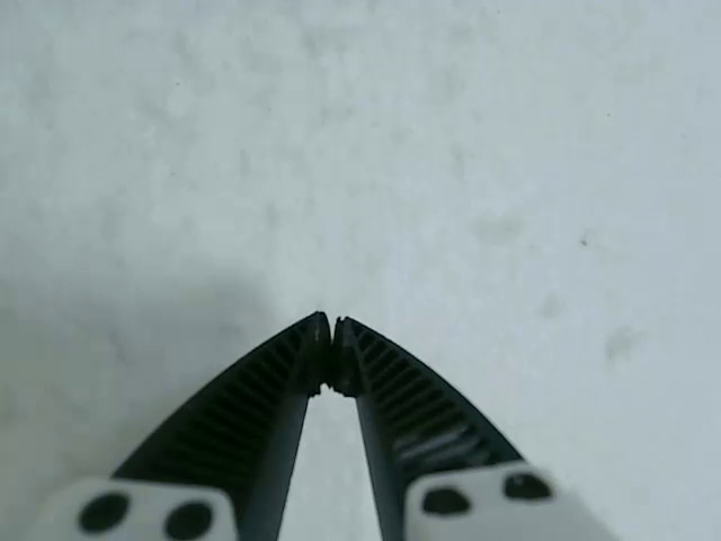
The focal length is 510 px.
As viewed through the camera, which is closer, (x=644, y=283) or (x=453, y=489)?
(x=453, y=489)

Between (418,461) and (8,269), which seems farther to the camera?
(8,269)

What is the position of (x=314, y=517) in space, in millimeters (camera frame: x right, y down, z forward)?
(-20, 84, 174)

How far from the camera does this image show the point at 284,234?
0.579ft

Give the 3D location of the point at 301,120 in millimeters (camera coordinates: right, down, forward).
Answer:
(-26, -54, 183)

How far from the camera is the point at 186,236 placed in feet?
0.544

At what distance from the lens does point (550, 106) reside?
0.732 ft

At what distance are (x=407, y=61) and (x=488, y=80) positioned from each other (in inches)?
1.47

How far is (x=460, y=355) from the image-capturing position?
0.197 metres

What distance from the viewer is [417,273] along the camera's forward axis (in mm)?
195

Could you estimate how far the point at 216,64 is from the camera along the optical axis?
174 mm

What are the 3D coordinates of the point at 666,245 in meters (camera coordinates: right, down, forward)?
(0.131, -0.012, 0.229)

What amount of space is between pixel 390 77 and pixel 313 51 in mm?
31

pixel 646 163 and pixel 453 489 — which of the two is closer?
pixel 453 489

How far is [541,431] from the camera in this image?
203 millimetres

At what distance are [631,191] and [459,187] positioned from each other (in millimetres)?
84

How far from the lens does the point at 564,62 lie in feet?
0.740

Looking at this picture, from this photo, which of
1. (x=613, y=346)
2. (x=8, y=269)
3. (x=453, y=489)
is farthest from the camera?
(x=613, y=346)

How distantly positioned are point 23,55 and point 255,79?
0.228ft

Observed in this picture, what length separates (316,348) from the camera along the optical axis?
0.395 ft

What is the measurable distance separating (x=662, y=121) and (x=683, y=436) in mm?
142

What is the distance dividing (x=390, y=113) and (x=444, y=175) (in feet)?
0.106

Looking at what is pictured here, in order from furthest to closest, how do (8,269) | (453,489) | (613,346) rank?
(613,346), (8,269), (453,489)
